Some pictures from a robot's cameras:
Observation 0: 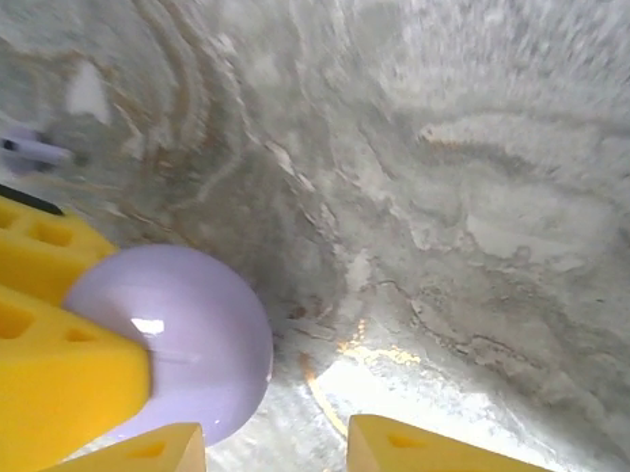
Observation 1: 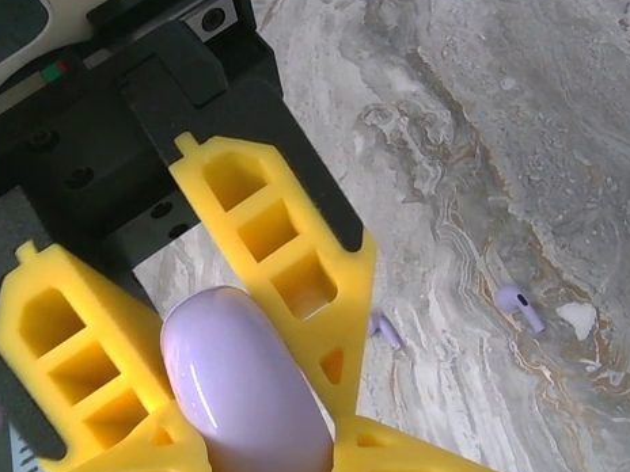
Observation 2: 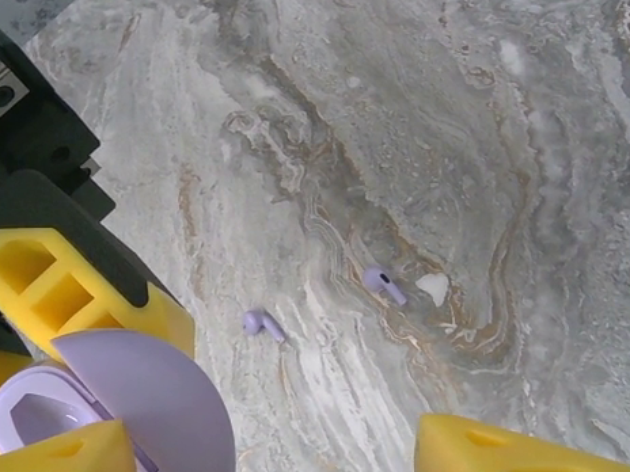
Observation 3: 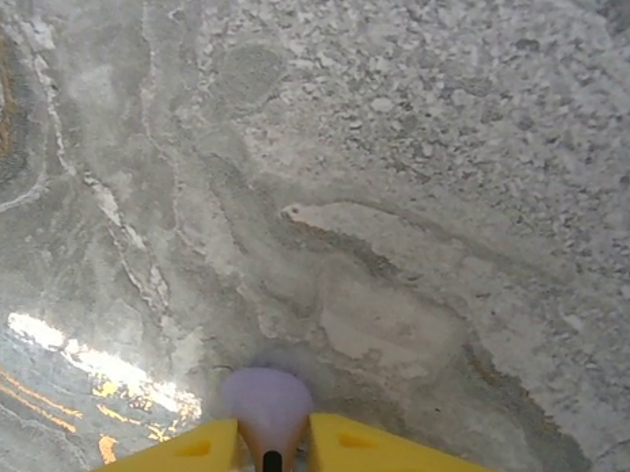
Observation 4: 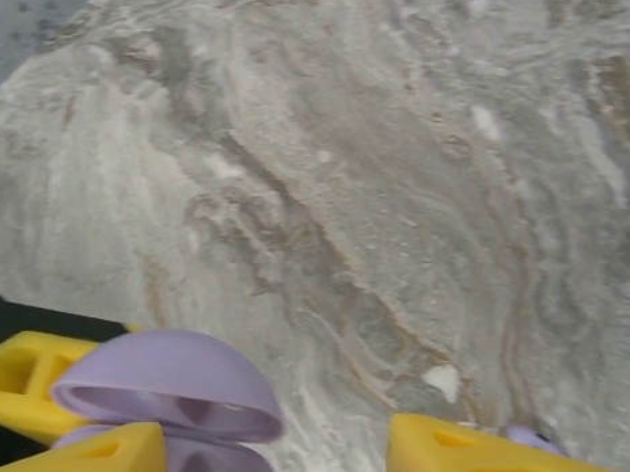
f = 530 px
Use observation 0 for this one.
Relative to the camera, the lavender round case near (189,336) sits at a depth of 106 millimeters.
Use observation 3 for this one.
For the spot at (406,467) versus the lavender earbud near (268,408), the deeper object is the lavender earbud near (268,408).
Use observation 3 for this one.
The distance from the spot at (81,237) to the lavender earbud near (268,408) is 48 millimeters.
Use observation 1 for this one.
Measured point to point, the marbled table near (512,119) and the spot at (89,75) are 338 millimeters apart.
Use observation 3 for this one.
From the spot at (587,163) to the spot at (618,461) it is 51 millimeters.
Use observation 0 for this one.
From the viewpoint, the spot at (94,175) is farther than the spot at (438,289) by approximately 53 millimeters.
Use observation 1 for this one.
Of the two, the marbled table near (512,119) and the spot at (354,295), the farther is the marbled table near (512,119).
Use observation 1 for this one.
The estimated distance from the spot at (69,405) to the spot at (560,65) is 396 millimeters.
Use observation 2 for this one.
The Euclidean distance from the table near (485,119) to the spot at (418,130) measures 45 millimeters.
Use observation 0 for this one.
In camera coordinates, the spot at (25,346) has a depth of 88 millimeters.
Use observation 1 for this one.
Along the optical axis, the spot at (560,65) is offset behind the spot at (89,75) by 284 millimeters.
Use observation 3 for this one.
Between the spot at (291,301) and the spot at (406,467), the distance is 35 millimeters.
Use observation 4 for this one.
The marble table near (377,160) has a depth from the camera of 384 millimeters.
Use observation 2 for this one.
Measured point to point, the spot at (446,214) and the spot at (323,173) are 95 millimeters apart.
